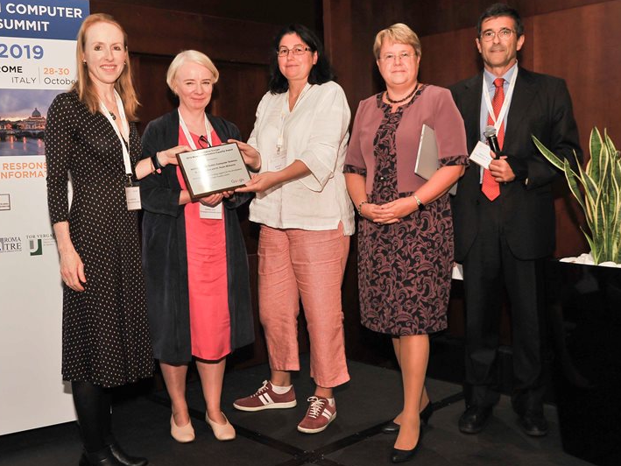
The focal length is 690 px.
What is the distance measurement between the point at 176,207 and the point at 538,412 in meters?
1.88

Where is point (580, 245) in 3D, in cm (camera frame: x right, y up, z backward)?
(149, -7, -389)

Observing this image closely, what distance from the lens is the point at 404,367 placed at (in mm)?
2928

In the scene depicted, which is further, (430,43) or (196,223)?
(430,43)

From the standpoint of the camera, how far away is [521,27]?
3154 mm

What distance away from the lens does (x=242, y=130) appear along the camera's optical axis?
428 centimetres

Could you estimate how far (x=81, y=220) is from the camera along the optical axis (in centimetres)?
252

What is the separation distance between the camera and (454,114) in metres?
2.82

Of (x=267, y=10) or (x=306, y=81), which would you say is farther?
(x=267, y=10)

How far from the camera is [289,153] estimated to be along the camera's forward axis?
3.19 meters

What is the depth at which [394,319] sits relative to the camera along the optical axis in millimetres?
2837

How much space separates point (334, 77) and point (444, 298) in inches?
46.2

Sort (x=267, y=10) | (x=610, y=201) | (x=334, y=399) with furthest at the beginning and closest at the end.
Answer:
(x=267, y=10)
(x=334, y=399)
(x=610, y=201)

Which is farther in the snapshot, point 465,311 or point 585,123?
point 585,123

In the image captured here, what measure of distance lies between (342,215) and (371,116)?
1.79 feet

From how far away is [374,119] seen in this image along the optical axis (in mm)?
2933

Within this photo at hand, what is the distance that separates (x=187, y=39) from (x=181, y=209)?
136 cm

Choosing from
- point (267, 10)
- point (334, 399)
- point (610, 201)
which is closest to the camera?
point (610, 201)

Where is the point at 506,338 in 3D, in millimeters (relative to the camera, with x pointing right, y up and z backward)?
(1181, -635, -4215)

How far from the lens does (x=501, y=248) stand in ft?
10.3

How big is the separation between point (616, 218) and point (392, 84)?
1039 millimetres

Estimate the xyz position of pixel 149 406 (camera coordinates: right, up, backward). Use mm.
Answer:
(-862, -930, -3665)

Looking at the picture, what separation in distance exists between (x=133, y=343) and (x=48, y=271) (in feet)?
2.52
